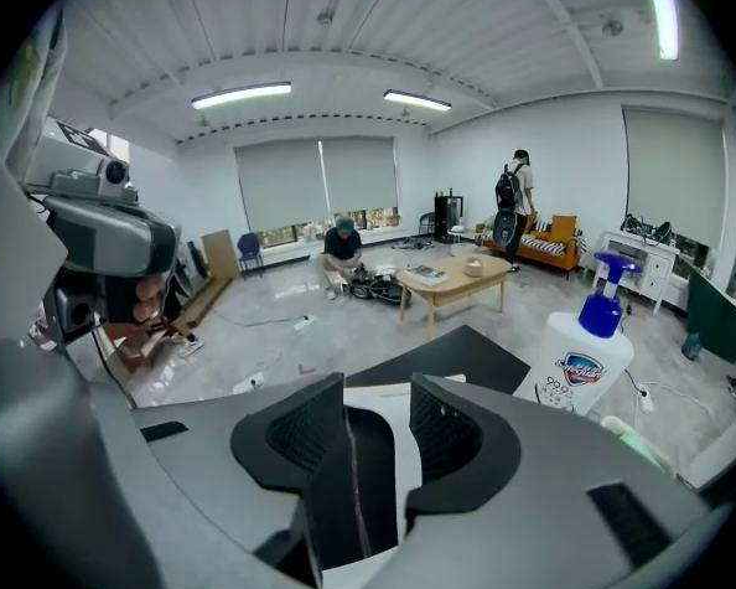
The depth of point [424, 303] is 1.8 metres.
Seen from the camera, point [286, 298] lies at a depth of 2.3 metres.
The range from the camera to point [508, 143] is 2.3 metres.
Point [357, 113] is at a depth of 2.8 metres.
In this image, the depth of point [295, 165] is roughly 3.2 metres.
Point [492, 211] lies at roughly 3.1 metres from the camera.
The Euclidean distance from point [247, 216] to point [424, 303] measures 3.7 metres.
